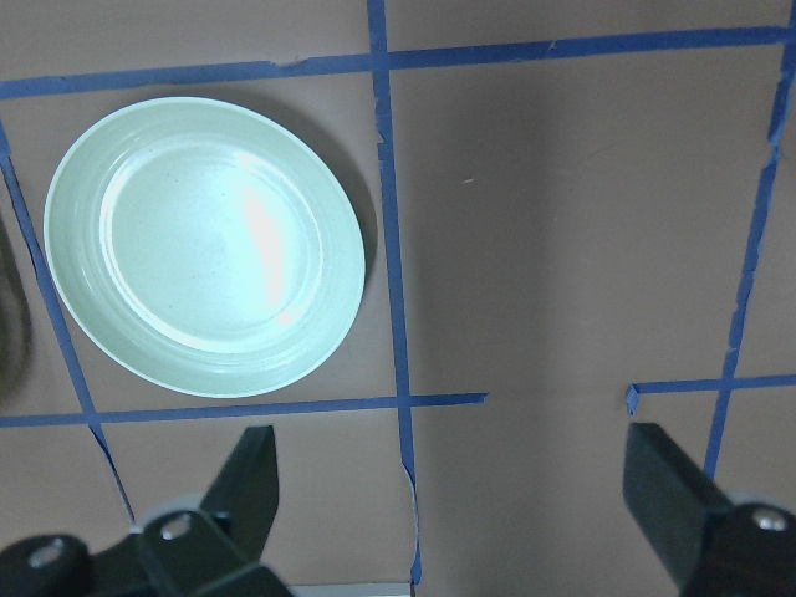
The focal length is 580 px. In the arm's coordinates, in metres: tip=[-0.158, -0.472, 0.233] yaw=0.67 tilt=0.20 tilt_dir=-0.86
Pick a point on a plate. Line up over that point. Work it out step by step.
Plate: pixel (203, 236)
Where the gripper would land: (428, 215)
Error right in the picture ≈ -0.146 m
Error up in the picture ≈ -0.010 m
Picture right, in the arm's axes = (cos(yaw), sin(yaw)) = (cos(0.67), sin(0.67)) = (0.784, 0.621)
Picture up, in the arm's axes = (-sin(yaw), cos(yaw)) = (-0.621, 0.784)
Move = error right × picture right + error up × picture up = -0.146 × (0.784, 0.621) + (-0.010) × (-0.621, 0.784) = (-0.108, -0.099) m
Goal = tip + move = (-0.158, -0.472) + (-0.108, -0.099) = (-0.266, -0.571) m
Distance to move = √((-0.108)² + (-0.099)²) = 0.147 m
Lined up to begin with (within 0.02 m)? 0.147 ≥ 0.02, so no
